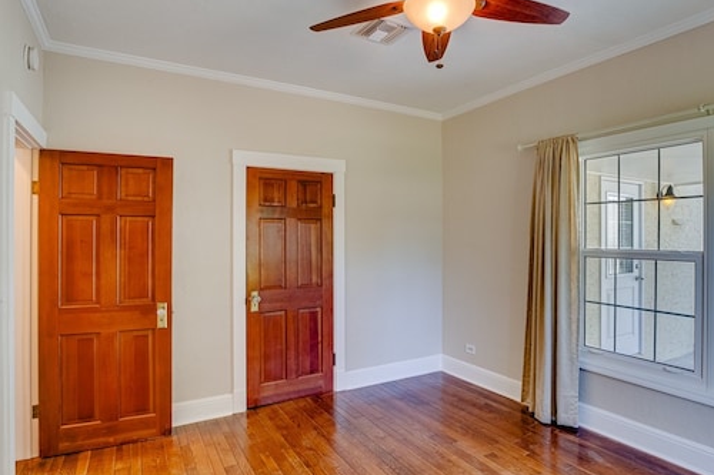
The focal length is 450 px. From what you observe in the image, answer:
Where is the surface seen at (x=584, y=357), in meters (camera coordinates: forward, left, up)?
(3.28, -1.74, -0.91)

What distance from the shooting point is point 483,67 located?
345 cm

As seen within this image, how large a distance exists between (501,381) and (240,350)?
92.0 inches

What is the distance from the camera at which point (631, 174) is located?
10.2 feet

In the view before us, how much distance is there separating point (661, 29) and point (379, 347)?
3.47 meters

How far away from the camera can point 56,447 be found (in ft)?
10.4

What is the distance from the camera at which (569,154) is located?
10.6ft

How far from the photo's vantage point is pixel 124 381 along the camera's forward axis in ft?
11.0

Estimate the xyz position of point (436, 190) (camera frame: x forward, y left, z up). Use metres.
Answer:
(4.82, -0.87, 0.51)

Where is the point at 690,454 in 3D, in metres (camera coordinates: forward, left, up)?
(2.61, -2.07, -1.34)

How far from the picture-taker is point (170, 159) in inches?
136

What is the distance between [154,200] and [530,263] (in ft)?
9.58

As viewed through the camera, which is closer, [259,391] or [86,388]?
[86,388]

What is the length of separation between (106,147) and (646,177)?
3.89 m

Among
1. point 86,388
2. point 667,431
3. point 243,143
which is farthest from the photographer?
point 243,143

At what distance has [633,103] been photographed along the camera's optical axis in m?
2.95

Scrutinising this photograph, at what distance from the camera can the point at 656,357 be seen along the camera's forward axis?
290 cm

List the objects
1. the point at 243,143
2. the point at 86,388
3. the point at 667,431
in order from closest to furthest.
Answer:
the point at 667,431 → the point at 86,388 → the point at 243,143

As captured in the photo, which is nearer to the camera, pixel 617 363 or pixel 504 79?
pixel 617 363

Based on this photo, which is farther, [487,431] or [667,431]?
[487,431]

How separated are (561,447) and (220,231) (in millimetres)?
3048

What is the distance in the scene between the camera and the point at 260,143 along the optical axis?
13.0 feet

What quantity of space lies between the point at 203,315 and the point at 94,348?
749 millimetres
